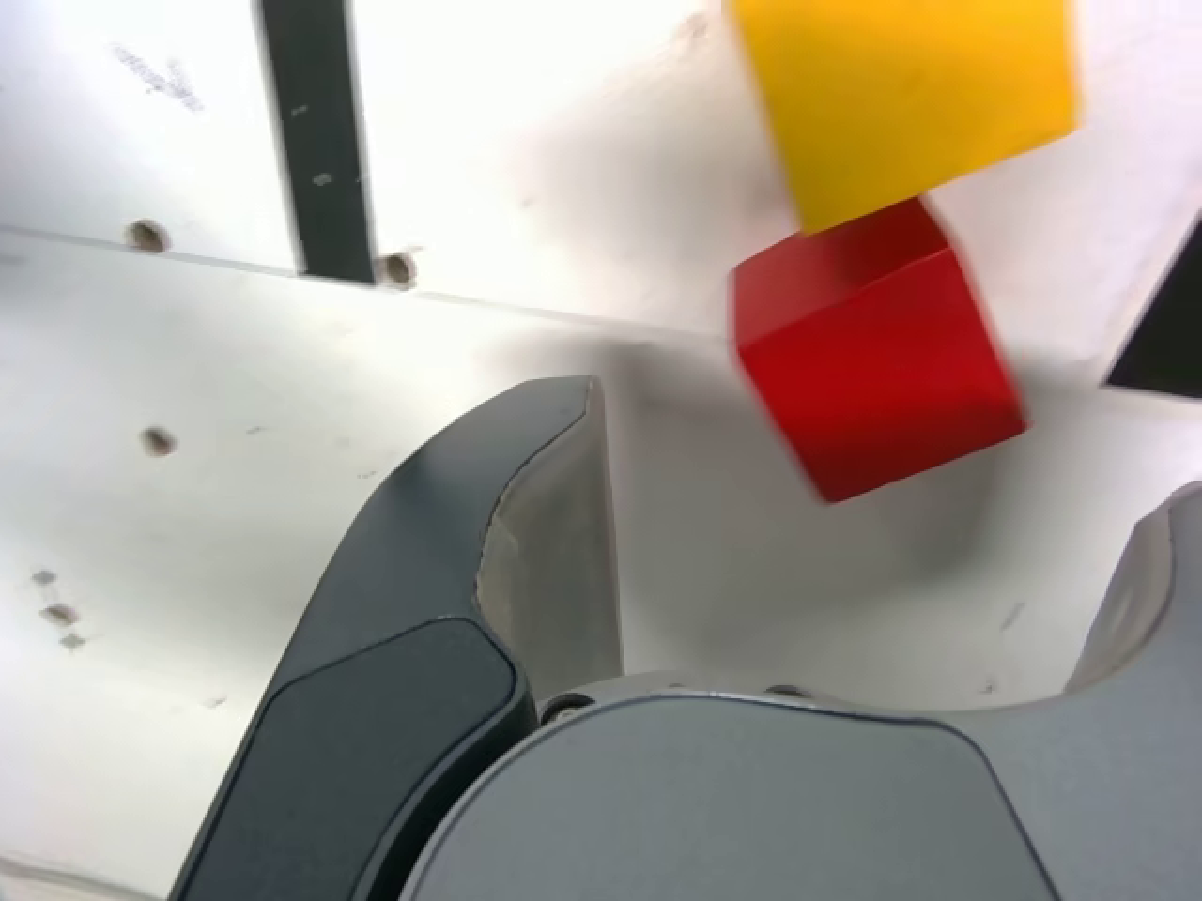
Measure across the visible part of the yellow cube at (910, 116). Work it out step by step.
Physical size ≈ 4.2 cm
Opposite edges: (765, 116), (1077, 116)
Size in pixels = 1077 - 765 = 312 px
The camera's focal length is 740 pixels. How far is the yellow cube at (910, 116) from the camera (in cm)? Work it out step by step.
Depth = focal length · physical size / size in pixels = 740 · 4.2 / 312 = 10.0 cm
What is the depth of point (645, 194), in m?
0.16
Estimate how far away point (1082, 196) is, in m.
0.14
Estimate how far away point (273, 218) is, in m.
0.17
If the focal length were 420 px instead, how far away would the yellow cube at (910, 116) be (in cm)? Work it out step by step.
Depth = focal length · physical size / size in pixels = 420 · 4.2 / 312 = 5.7 cm
